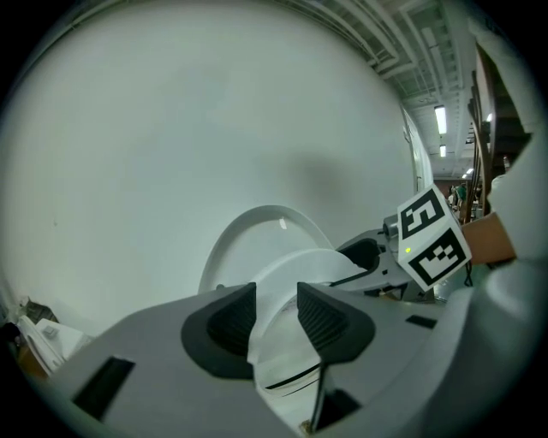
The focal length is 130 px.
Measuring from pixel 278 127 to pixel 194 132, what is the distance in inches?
9.14

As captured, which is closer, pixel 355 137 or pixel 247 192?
pixel 247 192

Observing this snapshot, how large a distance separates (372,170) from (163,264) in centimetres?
93.1

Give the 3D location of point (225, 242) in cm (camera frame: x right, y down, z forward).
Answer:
(-10.3, 5.0, 26.8)

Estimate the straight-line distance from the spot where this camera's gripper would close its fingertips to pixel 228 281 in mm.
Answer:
205

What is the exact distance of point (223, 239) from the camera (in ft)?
0.863

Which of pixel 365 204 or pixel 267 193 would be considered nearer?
pixel 267 193

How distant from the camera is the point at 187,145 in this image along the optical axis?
25.3cm

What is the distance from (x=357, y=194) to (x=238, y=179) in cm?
49.7

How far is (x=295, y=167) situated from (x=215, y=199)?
9.67 inches

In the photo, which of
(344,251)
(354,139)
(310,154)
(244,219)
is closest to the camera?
(344,251)

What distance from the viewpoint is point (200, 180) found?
27.4 cm

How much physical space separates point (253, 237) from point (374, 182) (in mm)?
687

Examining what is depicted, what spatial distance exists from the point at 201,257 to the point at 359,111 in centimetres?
96.0

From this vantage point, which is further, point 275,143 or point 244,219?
point 275,143

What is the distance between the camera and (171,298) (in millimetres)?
256

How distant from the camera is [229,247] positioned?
0.275 m

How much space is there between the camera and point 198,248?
282mm

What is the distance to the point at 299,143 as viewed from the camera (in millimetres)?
367

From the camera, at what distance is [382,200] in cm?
62.0

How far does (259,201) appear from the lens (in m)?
0.333

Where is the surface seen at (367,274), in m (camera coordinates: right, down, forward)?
(0.118, 0.069, 0.134)

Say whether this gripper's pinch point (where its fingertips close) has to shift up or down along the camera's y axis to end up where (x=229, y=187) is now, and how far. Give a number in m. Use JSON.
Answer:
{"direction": "up", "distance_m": 0.131}

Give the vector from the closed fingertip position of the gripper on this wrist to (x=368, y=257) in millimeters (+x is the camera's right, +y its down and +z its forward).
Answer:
(152, 12, 74)

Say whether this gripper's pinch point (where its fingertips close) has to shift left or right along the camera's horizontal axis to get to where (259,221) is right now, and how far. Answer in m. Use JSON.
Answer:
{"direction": "left", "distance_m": 0.042}

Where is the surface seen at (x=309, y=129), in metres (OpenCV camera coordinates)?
(0.123, -0.306, 0.379)

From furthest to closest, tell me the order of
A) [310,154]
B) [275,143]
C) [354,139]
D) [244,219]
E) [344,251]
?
1. [354,139]
2. [310,154]
3. [275,143]
4. [244,219]
5. [344,251]
